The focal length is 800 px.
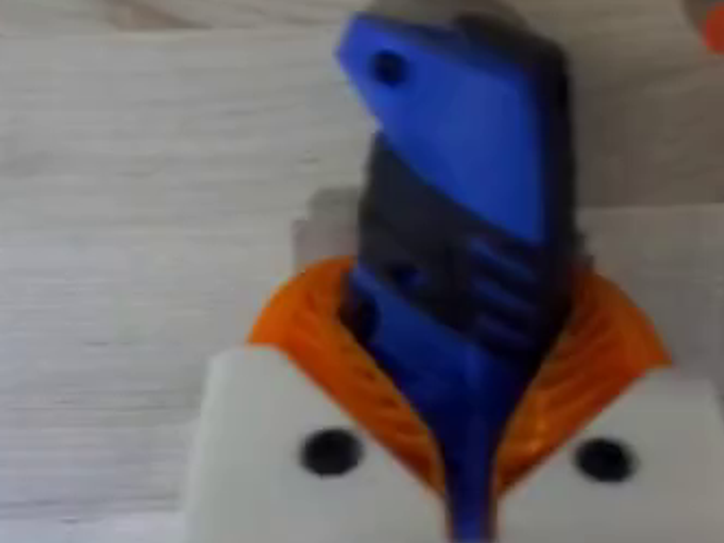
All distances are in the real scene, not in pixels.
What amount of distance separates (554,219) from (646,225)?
3.8 centimetres

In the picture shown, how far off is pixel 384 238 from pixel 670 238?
0.073 metres

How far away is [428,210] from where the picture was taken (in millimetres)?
169

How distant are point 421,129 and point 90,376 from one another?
0.113 m

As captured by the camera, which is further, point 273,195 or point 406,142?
point 273,195

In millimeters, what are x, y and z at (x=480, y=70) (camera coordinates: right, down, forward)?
(25, -42, 162)

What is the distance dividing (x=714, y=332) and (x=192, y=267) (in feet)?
0.442

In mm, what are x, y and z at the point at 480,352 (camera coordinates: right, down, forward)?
(26, 17, 169)

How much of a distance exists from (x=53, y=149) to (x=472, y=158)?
9.5 centimetres

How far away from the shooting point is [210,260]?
0.200 metres

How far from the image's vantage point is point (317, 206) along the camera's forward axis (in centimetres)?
19.1

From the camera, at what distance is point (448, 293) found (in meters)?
0.169

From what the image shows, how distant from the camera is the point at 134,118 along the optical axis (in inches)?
7.24

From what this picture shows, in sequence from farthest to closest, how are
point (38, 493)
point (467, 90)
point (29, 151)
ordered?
point (38, 493) → point (29, 151) → point (467, 90)

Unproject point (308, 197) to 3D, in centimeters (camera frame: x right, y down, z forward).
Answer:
(-1.2, -1.8, 19.1)

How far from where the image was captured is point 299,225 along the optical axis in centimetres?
19.4

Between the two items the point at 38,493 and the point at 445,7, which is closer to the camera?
the point at 445,7

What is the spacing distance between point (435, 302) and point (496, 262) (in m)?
0.016

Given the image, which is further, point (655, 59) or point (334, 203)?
point (334, 203)

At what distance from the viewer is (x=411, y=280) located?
0.172 meters

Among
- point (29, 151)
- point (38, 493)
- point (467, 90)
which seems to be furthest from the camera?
point (38, 493)

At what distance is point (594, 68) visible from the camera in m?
0.171

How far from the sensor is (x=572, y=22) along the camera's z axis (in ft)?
0.548
